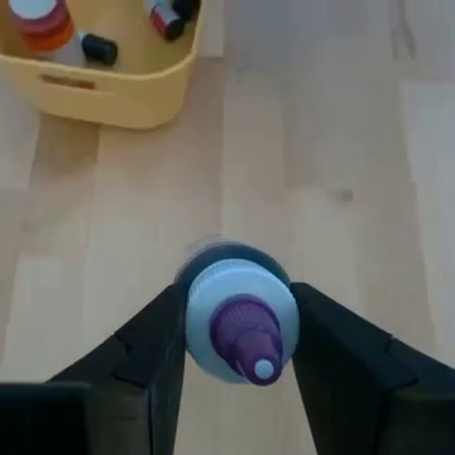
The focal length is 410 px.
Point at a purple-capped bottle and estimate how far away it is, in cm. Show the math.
Position in the image: (240, 321)
Edges: (220, 308), (281, 368)
Apparent size = √((281 − 220)² + (368 − 308)²) = 86 px
Physical size ≈ 1.8 cm
Distance = focal length × physical size / apparent size = 410 × 1.8 / 86 = 8.6 cm
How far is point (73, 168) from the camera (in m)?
0.296
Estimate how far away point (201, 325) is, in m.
0.092
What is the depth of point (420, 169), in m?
0.301
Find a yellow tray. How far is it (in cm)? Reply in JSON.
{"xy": [111, 94], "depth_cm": 25.6}
